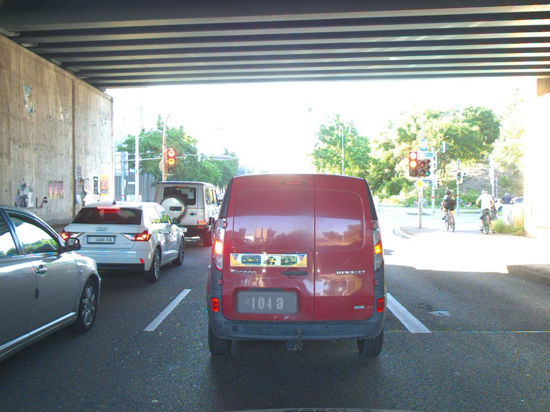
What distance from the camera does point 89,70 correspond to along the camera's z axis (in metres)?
17.3

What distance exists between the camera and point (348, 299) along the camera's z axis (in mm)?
5046

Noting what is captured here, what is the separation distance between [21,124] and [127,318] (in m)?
7.98

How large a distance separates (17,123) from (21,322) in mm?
9681

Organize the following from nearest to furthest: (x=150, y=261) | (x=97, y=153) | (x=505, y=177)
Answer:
(x=150, y=261) < (x=97, y=153) < (x=505, y=177)

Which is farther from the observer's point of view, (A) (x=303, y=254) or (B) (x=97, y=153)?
(B) (x=97, y=153)

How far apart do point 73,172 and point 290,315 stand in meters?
13.3

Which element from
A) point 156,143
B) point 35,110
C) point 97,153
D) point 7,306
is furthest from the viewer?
point 156,143

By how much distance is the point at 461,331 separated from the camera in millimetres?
6587

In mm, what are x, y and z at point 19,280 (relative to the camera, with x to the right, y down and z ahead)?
(-2066, 578, 4591)

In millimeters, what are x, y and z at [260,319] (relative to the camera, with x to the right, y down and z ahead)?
(-127, 977, 5038)

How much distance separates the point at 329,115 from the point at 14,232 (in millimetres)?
72109

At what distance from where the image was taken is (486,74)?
18.0 m

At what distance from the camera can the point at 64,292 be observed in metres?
5.54

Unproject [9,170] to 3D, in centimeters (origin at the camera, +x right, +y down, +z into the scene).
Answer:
(-597, -76, 1277)

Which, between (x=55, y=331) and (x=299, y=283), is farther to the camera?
(x=55, y=331)

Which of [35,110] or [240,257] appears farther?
[35,110]

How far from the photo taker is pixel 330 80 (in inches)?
733

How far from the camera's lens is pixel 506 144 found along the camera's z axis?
52.2 metres

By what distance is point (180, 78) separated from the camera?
18.4m

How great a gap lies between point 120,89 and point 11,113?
7.38 meters

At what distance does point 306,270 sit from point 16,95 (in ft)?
34.9

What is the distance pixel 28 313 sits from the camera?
4.87 metres
